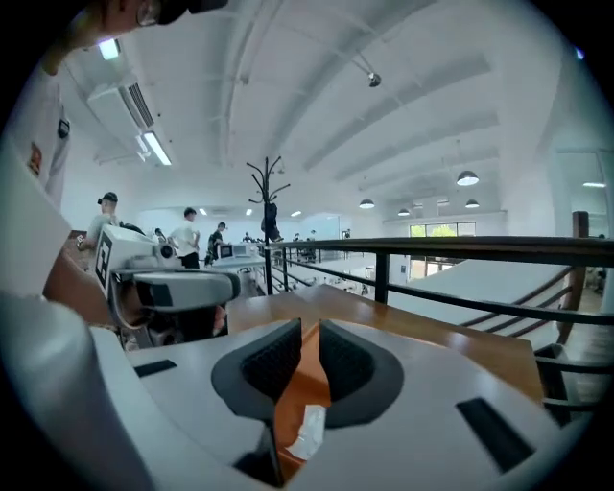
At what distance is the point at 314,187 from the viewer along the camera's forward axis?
236.72 inches

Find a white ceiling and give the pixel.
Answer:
[384,105]

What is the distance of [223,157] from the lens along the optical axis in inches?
146.60

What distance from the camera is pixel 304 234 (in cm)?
672.4

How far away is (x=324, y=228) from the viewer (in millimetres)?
6998

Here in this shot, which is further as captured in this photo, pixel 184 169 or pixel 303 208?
pixel 303 208

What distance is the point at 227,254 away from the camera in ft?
7.986

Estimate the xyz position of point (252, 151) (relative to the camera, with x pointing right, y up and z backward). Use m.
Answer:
(-1.788, 3.170, -4.061)

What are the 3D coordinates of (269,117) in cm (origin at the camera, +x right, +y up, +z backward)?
(-94.3, 323.0, -277.9)

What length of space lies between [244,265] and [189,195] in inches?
176.04

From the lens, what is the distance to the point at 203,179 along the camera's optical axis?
4149 millimetres

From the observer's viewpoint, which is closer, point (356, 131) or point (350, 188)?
point (356, 131)

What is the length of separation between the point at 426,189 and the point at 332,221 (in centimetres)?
526.0

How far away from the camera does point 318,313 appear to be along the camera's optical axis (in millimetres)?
549

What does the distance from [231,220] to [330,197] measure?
453.4 centimetres

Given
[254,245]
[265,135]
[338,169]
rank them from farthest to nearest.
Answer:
[338,169] > [265,135] > [254,245]

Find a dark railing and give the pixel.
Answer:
[461, 252]

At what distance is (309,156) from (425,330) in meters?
5.794

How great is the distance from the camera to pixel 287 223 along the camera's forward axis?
20.946 ft
